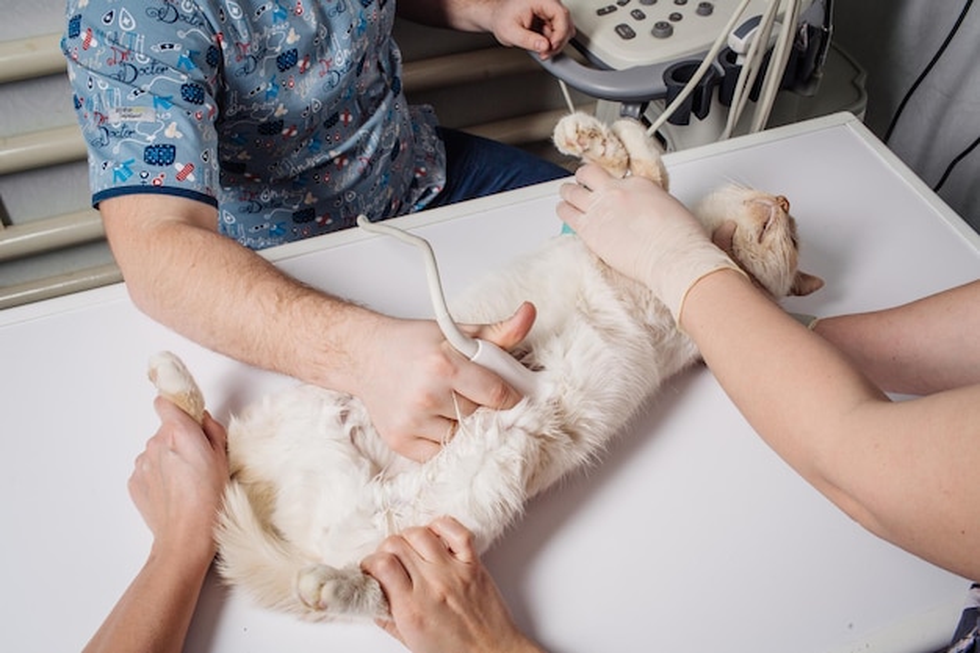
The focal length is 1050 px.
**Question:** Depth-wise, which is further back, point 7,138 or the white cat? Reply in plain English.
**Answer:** Point 7,138 is the more distant one.

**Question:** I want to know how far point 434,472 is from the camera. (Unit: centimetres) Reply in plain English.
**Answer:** 82.8 centimeters, roughly.

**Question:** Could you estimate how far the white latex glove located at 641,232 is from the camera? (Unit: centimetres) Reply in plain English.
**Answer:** 88.7 centimeters or so.

